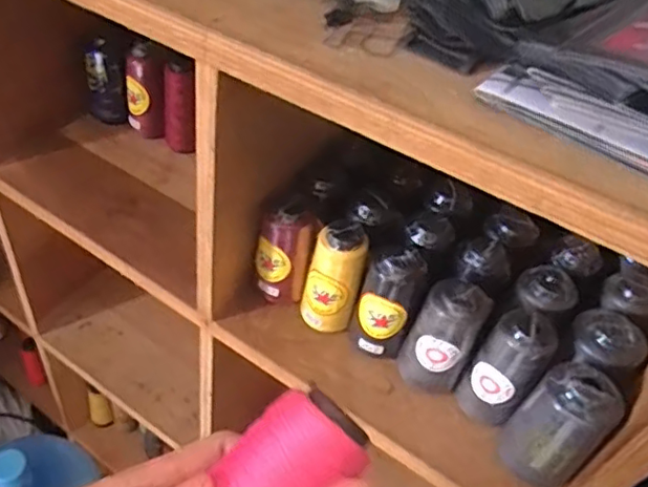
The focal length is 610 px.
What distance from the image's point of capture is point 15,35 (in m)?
0.616

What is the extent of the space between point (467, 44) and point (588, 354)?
10.12 inches

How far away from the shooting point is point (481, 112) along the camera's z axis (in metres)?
0.342

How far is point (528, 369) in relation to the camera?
0.475 m

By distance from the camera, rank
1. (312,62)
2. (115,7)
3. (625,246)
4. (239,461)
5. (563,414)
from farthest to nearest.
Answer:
1. (563,414)
2. (115,7)
3. (312,62)
4. (625,246)
5. (239,461)

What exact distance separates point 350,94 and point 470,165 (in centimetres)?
7.5

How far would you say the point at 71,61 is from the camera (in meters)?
0.676

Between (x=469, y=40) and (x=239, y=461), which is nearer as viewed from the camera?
(x=239, y=461)

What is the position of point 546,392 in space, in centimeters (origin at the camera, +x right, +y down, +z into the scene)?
(15.5, 10.7, 45.8)

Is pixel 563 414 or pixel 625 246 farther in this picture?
pixel 563 414

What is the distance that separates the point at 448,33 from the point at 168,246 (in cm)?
35.5

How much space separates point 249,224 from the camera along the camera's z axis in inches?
21.43

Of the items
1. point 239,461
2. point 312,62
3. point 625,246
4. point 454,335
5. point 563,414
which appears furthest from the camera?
point 454,335

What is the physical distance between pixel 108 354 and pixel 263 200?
508 millimetres

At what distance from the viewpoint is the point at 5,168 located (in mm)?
671

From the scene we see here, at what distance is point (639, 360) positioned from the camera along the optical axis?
48.4 centimetres

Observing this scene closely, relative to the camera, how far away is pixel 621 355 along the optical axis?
0.484 metres

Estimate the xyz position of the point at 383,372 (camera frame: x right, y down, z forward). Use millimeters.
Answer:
(50, 116, 559)

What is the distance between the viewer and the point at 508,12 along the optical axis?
34.5 cm

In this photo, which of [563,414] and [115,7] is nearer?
[115,7]

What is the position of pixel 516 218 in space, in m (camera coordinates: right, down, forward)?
(0.163, -0.020, 0.559)

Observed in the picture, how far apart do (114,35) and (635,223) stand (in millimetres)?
573

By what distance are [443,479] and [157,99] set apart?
1.639ft
